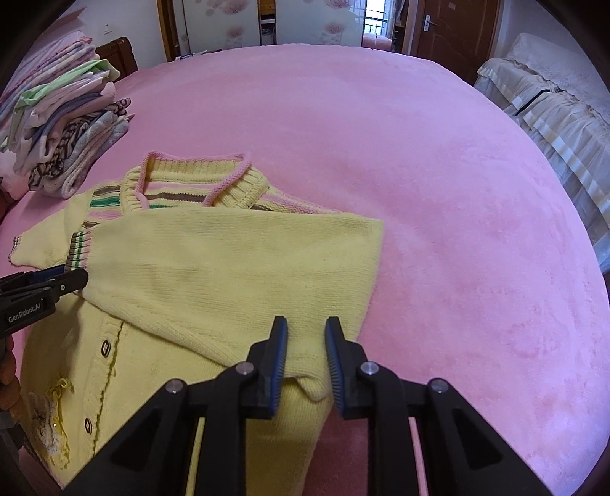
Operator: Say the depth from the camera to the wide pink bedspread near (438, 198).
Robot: roughly 18.7 cm
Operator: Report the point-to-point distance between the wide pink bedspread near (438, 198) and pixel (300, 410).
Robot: roughly 20.4 cm
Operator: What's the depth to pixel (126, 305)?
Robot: roughly 12.2 cm
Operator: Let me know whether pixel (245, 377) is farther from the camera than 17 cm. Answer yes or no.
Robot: no
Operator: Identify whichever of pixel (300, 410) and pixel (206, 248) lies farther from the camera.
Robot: pixel (206, 248)
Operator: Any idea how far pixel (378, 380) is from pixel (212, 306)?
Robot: roughly 10.0 cm
